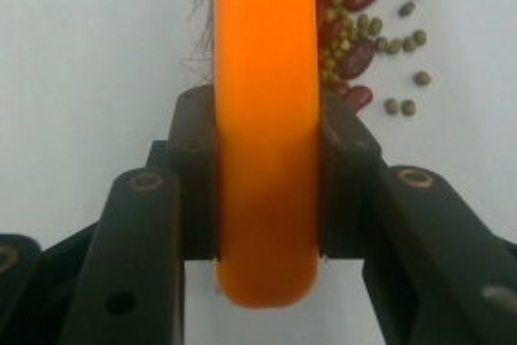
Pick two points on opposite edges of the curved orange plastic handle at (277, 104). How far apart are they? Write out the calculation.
True size ≈ 2.2 cm
Opposite edges: (217, 105), (318, 104)
Size in the image = √((318 - 217)² + (105 - 104)²) = 101 px
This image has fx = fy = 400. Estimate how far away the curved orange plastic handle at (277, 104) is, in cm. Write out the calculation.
Depth = focal length × true size / size in the image = 400 × 2.2 / 101 = 8.7 cm
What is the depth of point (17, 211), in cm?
17.4
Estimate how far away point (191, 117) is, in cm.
9.3
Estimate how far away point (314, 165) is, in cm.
8.7
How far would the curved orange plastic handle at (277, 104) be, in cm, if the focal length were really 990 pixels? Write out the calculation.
Depth = focal length × true size / size in the image = 990 × 2.2 / 101 = 21.6 cm
